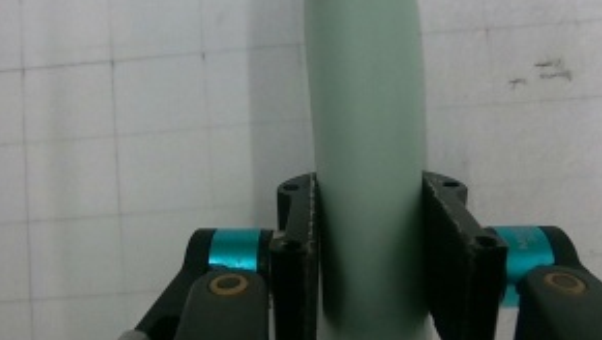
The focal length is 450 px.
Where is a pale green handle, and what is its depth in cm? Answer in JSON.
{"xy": [360, 5], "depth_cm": 8.1}
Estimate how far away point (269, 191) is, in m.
0.112
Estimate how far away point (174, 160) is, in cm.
11.3
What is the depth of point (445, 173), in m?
0.111
